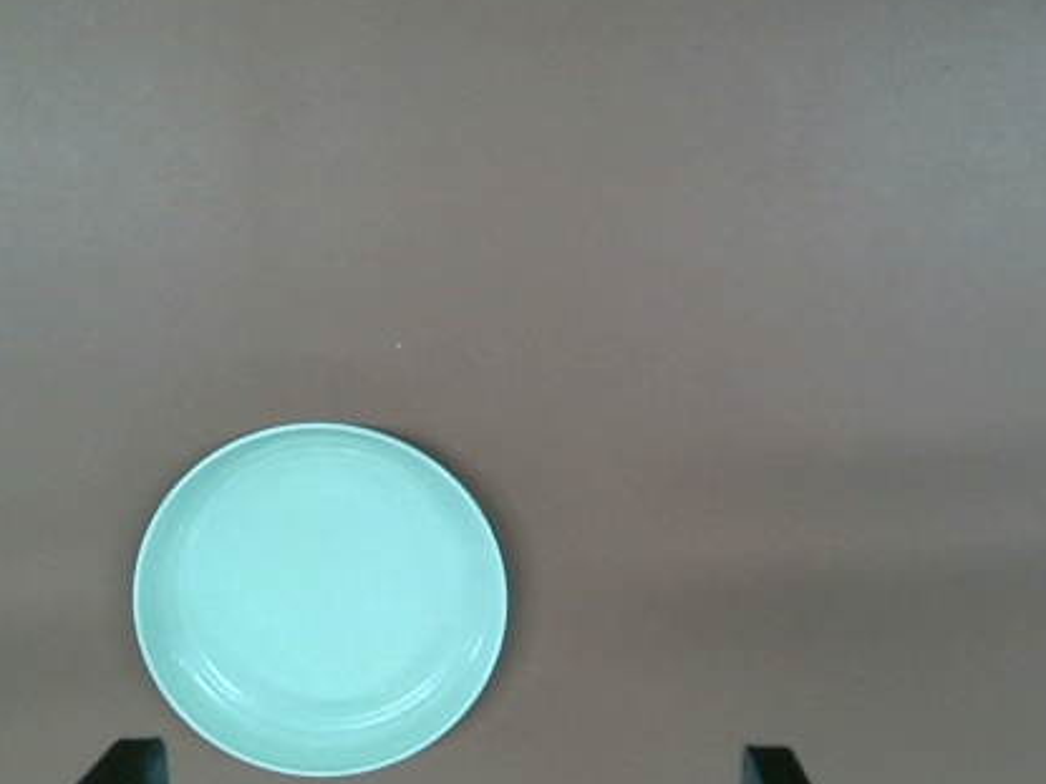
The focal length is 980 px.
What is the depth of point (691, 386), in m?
0.541
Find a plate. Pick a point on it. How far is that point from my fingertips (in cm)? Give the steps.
Where the fingertips would meet: at (463, 767), depth ≈ 16.4 cm
Plate: at (316, 570), depth ≈ 54.3 cm
Forward = object depth − fingertip depth = 54.3 − 16.4 = 37.9 cm
Right of the fingertips ≈ -10.7 cm
Down from the fingertips ≈ 2.9 cm
Total distance = √(forward² + right² + down²) = √(37.9² + (-10.7)² + 2.9²) = 39.5 cm
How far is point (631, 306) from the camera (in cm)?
53.3
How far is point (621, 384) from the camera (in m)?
0.539
